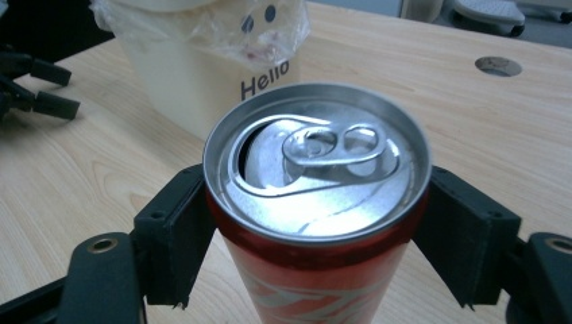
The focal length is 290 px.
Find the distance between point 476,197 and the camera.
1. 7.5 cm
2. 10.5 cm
1. 7.5 cm

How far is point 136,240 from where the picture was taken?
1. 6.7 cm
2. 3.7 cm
1. 6.7 cm

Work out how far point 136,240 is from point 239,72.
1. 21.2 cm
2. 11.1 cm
1. 21.2 cm

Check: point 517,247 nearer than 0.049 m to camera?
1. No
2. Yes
1. No

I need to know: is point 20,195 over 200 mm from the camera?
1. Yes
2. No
1. Yes

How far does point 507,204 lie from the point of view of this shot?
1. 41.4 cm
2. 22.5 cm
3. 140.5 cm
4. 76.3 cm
2. 22.5 cm

